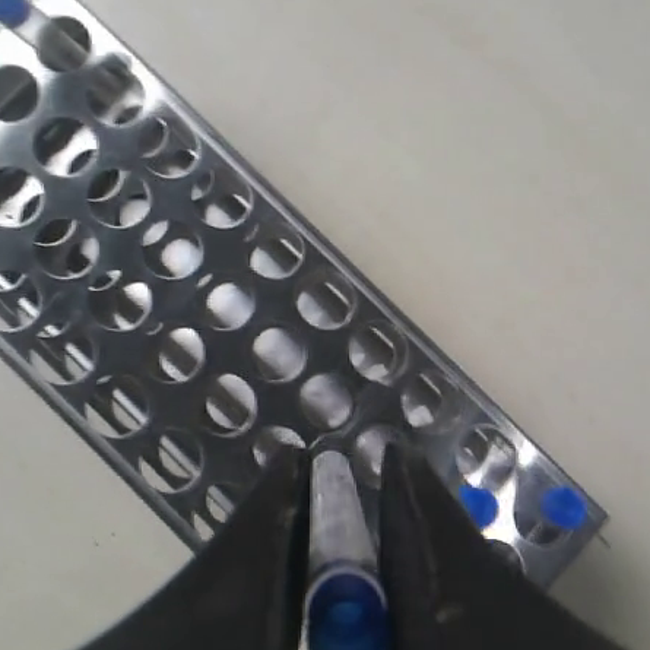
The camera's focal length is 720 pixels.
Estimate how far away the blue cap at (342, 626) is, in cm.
9.2
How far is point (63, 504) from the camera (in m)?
0.329
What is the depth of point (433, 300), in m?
0.348
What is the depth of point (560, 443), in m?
0.343
